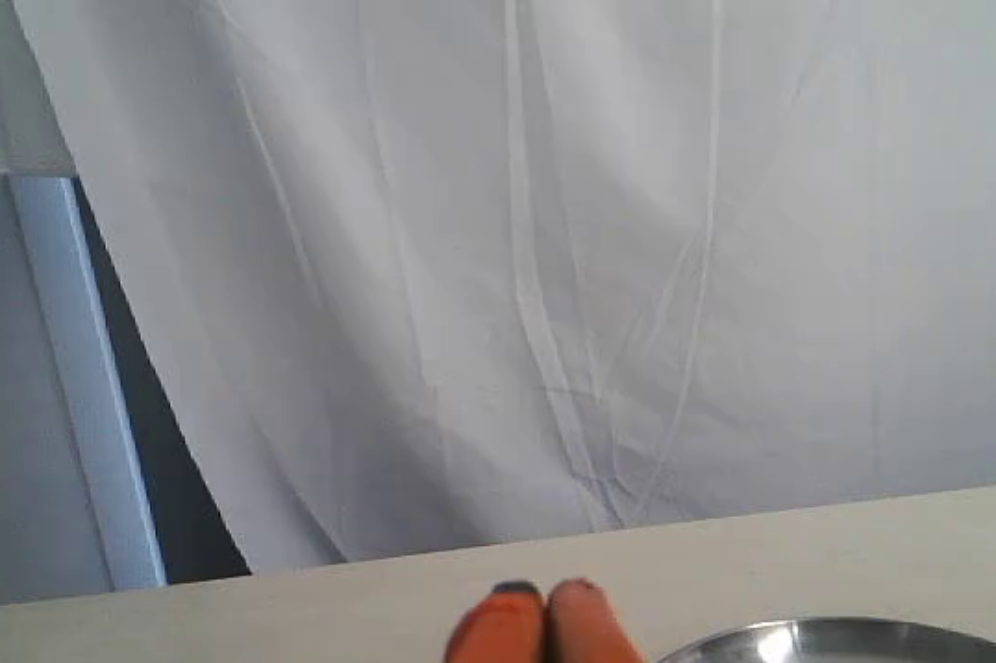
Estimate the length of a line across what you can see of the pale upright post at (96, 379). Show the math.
True size ≈ 5.6 cm
Edges: (61, 388), (117, 375)
Size in the image = √((117 - 61)² + (388 - 375)²) = 57 px
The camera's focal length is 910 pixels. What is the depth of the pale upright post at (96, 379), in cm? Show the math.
Distance from the camera = focal length · true size / size in the image = 910 · 5.6 / 57 = 89.4 cm
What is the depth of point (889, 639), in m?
0.51
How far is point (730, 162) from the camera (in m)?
0.78
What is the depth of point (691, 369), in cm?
83.4
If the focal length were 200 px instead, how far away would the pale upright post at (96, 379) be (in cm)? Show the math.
Distance from the camera = focal length · true size / size in the image = 200 · 5.6 / 57 = 19.6 cm
